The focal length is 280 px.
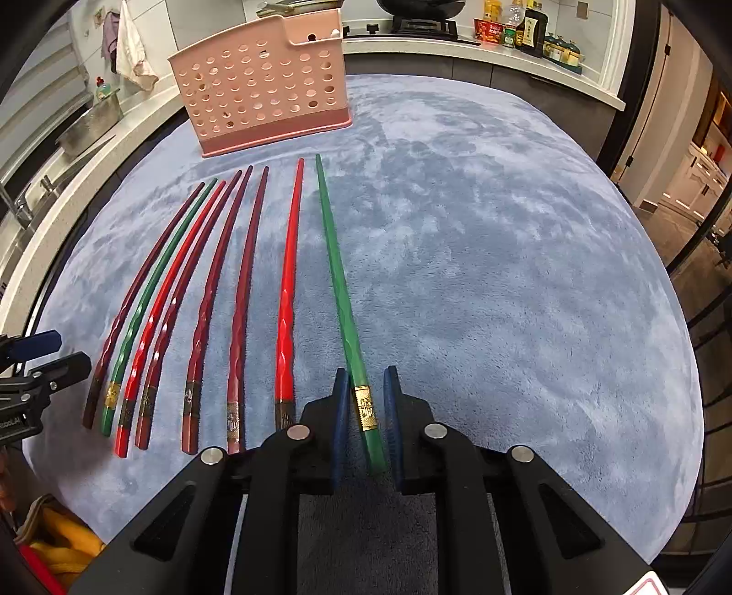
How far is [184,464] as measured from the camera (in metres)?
0.109

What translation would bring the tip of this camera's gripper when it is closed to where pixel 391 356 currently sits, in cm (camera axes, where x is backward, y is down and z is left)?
(-0.4, -1.3, -1.0)

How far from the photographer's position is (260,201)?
0.199m

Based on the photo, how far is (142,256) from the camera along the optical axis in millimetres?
187

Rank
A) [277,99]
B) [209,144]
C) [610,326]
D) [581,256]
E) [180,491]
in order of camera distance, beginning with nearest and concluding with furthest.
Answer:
1. [180,491]
2. [610,326]
3. [581,256]
4. [277,99]
5. [209,144]

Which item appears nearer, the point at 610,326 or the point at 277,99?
the point at 610,326

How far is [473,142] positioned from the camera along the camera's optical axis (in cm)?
22.4

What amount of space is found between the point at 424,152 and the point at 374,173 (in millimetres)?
54

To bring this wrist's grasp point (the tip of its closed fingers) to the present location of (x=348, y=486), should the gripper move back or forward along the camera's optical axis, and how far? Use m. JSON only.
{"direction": "back", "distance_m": 0.024}

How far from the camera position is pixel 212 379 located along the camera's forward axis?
0.437 ft

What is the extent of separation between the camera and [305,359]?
0.448 feet

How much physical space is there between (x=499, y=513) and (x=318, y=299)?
13.1 cm

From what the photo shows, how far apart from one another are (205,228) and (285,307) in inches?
4.34

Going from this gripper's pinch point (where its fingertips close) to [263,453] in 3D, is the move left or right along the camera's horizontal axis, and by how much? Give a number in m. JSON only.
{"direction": "left", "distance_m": 0.028}

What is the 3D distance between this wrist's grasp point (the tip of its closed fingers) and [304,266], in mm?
81

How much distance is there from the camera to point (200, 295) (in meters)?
0.161

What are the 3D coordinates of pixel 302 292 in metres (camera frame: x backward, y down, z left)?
(-0.156, -0.009, 0.036)

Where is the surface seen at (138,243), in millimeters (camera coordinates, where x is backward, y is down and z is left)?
(-196, -60, 214)

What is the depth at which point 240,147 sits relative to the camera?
262 mm

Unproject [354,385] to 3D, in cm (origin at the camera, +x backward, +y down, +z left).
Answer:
(-12.5, 3.5, 0.6)

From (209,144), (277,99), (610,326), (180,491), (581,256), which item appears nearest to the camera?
(180,491)

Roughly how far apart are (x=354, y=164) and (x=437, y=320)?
0.152 metres

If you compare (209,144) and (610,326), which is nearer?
(610,326)

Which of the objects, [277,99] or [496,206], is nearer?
[496,206]

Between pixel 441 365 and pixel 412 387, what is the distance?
0.058 ft

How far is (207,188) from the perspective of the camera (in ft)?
0.728

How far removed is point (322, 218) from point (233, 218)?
0.074 meters
